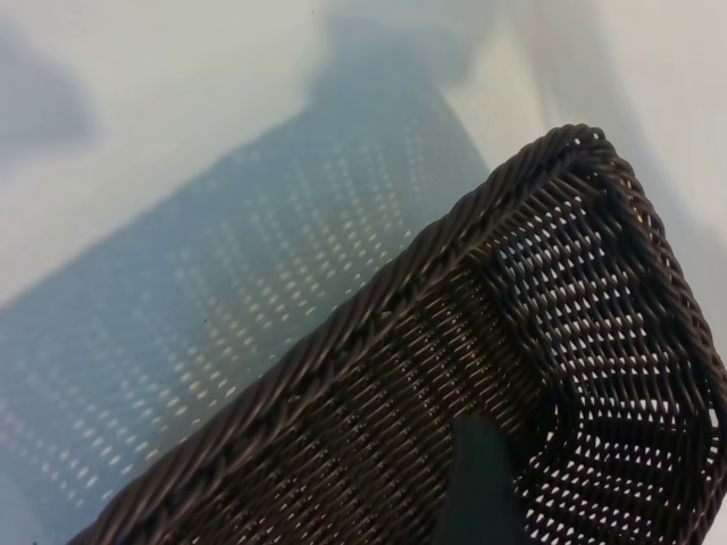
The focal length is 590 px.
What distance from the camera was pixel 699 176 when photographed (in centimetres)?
42.9

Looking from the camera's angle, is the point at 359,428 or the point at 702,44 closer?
the point at 359,428

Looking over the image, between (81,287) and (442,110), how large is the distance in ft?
0.590

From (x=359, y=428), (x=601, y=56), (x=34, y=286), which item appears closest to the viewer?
(x=34, y=286)

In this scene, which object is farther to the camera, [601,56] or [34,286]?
[601,56]

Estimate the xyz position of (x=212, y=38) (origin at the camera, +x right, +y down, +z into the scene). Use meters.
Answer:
(-0.057, -0.081, 0.216)

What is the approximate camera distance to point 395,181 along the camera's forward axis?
0.267 m

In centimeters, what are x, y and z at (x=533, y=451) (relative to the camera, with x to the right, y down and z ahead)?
(7.9, 9.3, 28.4)

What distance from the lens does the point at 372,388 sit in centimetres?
24.8

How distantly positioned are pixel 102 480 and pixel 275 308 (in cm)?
8.1

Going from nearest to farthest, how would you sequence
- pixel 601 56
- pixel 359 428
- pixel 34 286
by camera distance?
1. pixel 34 286
2. pixel 359 428
3. pixel 601 56

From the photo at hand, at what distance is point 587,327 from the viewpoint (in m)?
0.259

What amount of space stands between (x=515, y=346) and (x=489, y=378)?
20 millimetres

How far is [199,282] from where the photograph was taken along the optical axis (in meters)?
0.210

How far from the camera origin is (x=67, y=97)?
0.184 metres

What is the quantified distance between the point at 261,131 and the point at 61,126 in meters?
0.069

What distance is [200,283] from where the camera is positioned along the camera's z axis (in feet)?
0.690

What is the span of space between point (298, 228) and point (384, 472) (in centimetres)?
10.9

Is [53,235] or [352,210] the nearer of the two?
[53,235]

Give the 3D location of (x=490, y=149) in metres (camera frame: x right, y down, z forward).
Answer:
(0.062, -0.057, 0.305)

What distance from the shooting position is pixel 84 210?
185 mm

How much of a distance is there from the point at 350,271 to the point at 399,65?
3.90 inches

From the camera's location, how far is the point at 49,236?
0.179 meters
